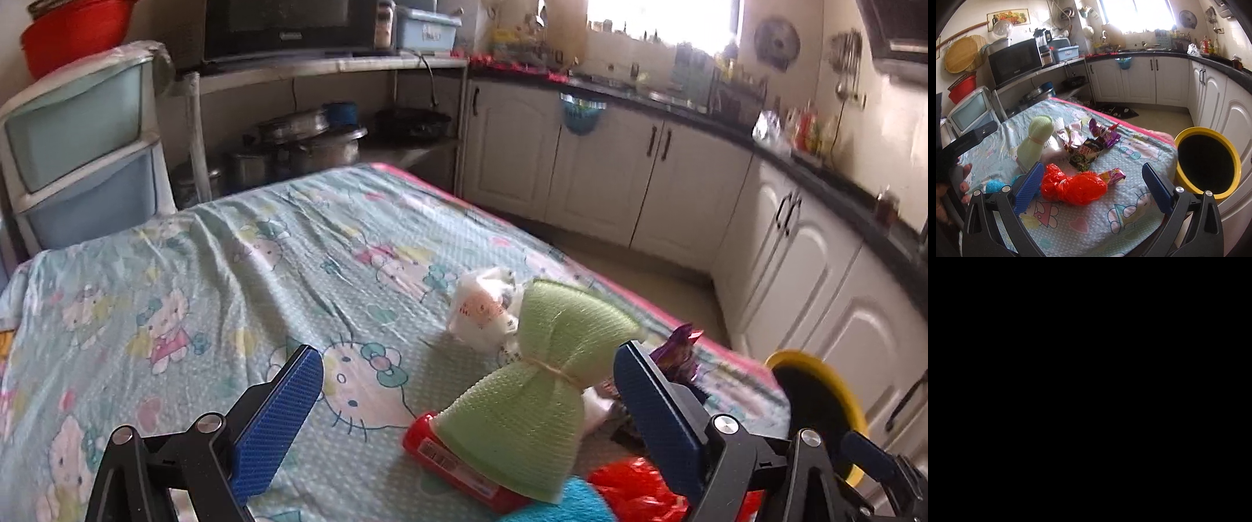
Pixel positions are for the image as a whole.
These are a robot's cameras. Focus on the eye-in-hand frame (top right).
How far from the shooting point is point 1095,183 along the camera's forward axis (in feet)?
0.461

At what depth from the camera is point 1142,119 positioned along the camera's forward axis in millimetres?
1302

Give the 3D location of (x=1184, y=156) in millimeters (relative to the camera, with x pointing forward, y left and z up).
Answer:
(344, -335, -97)

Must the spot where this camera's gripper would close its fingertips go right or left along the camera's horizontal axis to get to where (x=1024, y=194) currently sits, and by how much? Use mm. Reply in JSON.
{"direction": "left", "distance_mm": 52}

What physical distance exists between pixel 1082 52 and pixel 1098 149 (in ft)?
5.348

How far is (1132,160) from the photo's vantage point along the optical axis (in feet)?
0.773

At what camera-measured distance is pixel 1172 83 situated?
41.79 inches

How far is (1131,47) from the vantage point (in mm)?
1457

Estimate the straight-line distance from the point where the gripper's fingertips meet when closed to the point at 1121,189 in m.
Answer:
0.102

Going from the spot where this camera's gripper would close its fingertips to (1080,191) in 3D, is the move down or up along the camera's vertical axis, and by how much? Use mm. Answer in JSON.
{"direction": "down", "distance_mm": 46}

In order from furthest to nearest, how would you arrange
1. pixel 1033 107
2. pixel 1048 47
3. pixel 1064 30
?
1. pixel 1064 30
2. pixel 1048 47
3. pixel 1033 107

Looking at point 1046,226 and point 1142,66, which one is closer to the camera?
point 1046,226

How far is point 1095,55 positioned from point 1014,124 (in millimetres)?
1274

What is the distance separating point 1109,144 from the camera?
11.00 inches

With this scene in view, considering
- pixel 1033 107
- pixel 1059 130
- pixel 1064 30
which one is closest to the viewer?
pixel 1059 130

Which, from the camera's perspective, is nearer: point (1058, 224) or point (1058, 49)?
point (1058, 224)

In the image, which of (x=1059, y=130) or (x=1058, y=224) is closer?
(x=1058, y=224)

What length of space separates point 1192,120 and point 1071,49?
1554 mm

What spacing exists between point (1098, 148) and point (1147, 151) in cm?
10.7

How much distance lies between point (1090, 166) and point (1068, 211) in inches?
4.23

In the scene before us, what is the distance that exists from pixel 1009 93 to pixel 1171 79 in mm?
1730

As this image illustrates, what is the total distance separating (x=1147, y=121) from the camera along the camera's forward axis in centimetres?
126.0

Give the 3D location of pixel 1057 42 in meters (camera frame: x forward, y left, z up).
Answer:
(1.206, 0.448, 1.113)

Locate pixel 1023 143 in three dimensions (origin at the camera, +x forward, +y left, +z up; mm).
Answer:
(247, 161, -30)

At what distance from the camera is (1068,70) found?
1586 mm

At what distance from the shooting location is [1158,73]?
108.3 centimetres

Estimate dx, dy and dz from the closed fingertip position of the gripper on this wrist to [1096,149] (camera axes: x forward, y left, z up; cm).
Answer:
(11.6, -0.5, -0.3)
